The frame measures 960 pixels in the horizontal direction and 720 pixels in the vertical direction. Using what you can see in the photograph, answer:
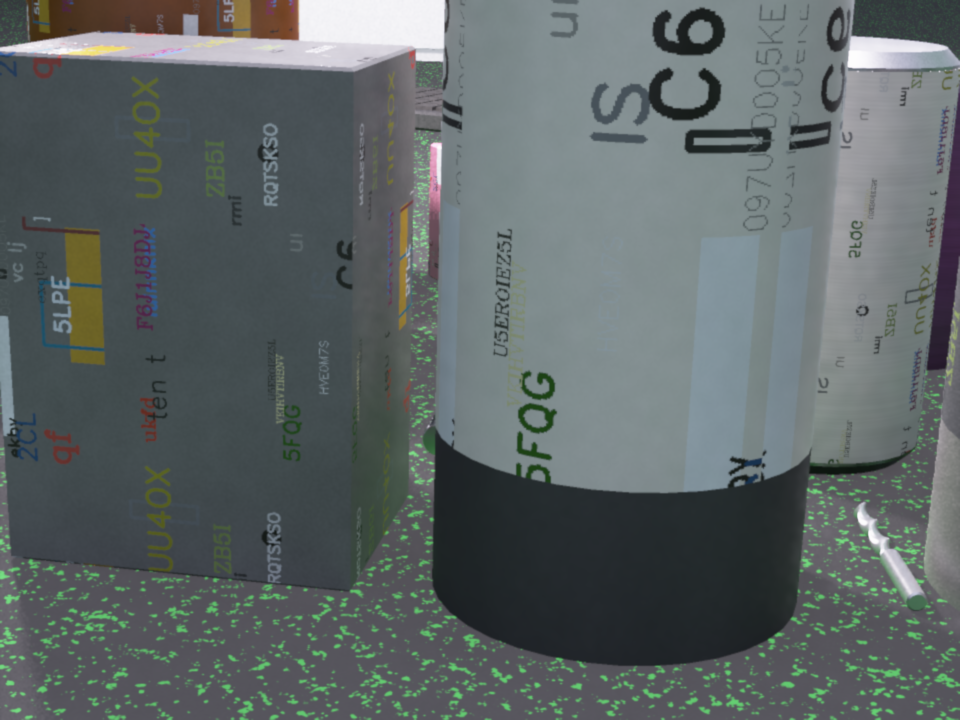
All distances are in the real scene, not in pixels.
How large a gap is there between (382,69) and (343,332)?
0.06 meters

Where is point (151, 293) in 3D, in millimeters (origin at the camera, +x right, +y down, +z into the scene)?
(-75, -15, 348)

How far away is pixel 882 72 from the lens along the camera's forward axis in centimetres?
41.1

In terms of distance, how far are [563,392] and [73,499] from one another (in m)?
0.13

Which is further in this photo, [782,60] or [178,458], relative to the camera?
[178,458]

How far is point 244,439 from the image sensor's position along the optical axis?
1.163ft

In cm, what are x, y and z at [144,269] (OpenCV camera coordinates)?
(-7.6, -2.1, 34.7)

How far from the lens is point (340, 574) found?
0.36 meters

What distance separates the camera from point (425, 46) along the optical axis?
165.1 cm

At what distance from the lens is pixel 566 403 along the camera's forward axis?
1.037 feet

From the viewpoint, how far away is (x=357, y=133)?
334 mm

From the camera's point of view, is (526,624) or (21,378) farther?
(21,378)

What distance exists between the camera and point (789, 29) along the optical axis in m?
0.30

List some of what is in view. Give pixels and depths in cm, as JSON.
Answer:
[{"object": "box", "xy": [206, 302], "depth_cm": 34.7}]

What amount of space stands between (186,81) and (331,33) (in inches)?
52.99

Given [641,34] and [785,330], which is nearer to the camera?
[641,34]

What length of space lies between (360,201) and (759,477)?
10.6 centimetres

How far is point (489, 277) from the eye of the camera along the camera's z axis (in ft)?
1.05
